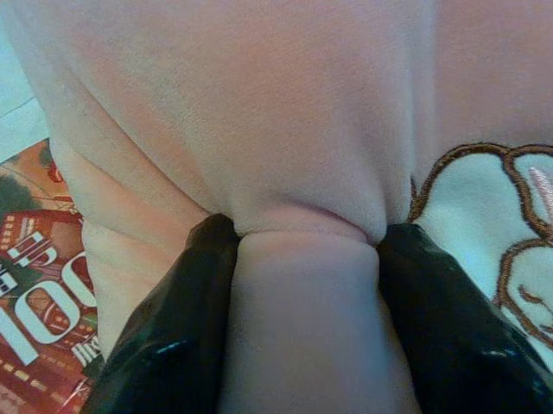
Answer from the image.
Question: Tell me which of the point at (28, 148) and the point at (530, 216) is more distant from the lens.
Answer: the point at (28, 148)

Question: How much is the distance from the point at (141, 41) to the point at (28, 148) (centimeters)?
Answer: 13.4 centimetres

Question: Please compare the point at (84, 141) and the point at (225, 17) and say which is nearer to the camera.
Answer: the point at (225, 17)

Question: what is distance of the point at (453, 36) to the camera
Answer in centimeters.
Answer: 7.5 centimetres

Question: Estimate how far from the lens the point at (141, 41) is. Answer in centimeters.
Answer: 6.9 centimetres

Question: Straight-line distance, the point at (453, 36) to the point at (530, 216) (centimeters)?
Answer: 4.9 centimetres

Question: Where along the depth axis is the point at (340, 395), counting from the camera (centimeters)?
Answer: 6.2 centimetres

